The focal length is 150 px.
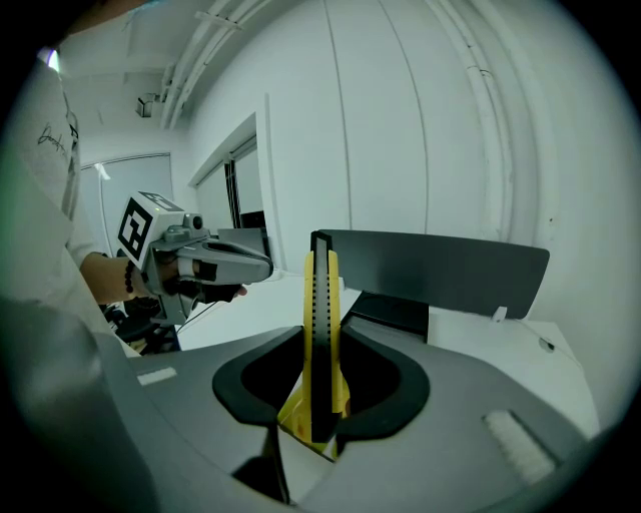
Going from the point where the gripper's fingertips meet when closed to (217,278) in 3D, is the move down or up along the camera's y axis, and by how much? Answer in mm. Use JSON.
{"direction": "up", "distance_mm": 28}

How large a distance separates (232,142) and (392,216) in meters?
1.440

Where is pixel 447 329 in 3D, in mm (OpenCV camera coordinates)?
(371, 222, 347)

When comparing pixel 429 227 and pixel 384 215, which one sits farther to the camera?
pixel 384 215

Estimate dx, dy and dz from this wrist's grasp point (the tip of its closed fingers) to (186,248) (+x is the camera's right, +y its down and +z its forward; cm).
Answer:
(-15.2, -6.0, 3.6)

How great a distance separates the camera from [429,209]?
0.460 meters

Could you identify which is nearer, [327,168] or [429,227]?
[429,227]

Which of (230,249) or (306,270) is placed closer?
(306,270)

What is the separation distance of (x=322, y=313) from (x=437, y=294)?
489mm

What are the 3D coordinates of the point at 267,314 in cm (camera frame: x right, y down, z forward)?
(-19.7, 21.7, 51.3)

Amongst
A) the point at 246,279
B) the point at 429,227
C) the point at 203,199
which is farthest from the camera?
the point at 203,199

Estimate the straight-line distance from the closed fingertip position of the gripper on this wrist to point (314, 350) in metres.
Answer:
0.022

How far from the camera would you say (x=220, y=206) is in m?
1.600

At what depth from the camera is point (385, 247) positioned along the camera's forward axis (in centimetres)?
47.2

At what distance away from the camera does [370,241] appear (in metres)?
0.495

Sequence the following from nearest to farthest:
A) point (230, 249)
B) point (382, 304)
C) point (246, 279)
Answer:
point (246, 279), point (230, 249), point (382, 304)

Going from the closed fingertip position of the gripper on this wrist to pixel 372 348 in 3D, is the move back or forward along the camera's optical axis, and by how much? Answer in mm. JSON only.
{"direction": "back", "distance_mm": 31}

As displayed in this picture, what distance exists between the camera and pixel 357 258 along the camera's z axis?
546 mm

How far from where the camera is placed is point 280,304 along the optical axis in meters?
0.569

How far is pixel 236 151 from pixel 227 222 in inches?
31.37

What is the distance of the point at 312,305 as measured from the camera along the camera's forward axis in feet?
0.399

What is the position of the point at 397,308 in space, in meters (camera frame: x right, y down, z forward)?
(0.202, 0.145, 0.372)

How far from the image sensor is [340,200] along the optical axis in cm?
64.0

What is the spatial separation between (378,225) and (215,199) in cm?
200.0

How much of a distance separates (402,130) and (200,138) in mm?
2166

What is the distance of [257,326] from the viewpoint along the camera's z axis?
1.489ft

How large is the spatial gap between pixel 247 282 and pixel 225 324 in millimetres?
457
